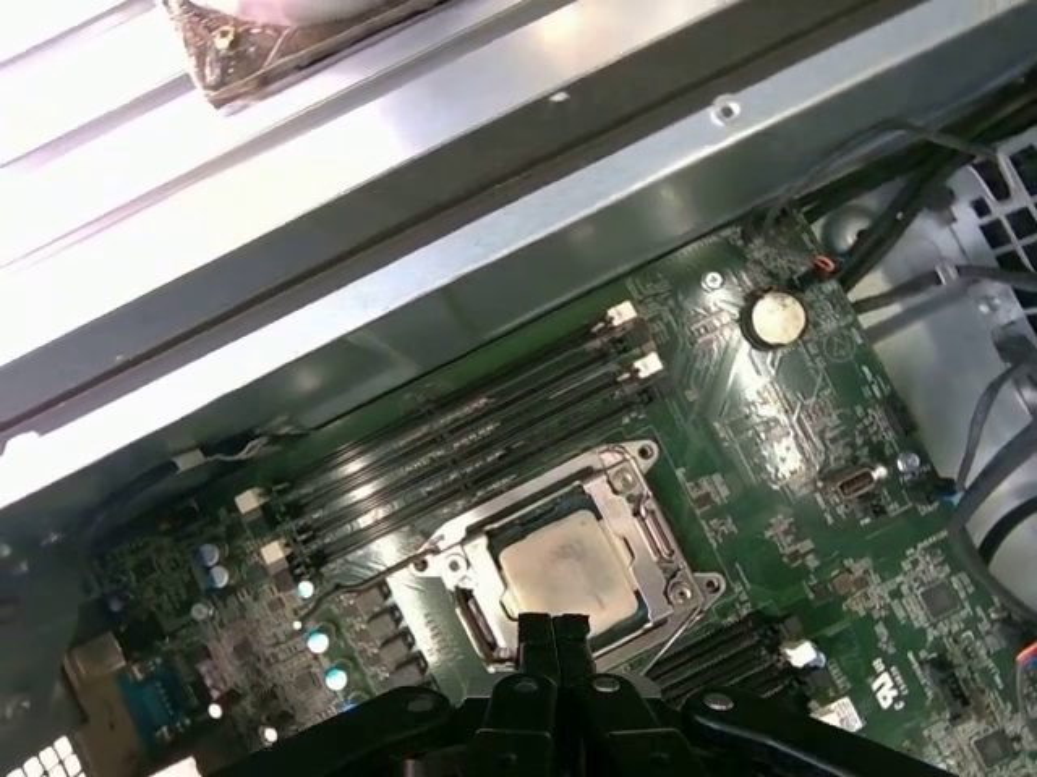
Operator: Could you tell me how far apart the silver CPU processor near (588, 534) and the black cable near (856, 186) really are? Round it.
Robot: 18 cm
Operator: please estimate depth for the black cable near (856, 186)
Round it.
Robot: 26 cm
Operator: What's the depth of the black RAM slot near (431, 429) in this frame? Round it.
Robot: 24 cm
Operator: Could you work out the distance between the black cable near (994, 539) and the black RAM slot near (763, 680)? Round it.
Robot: 10 cm
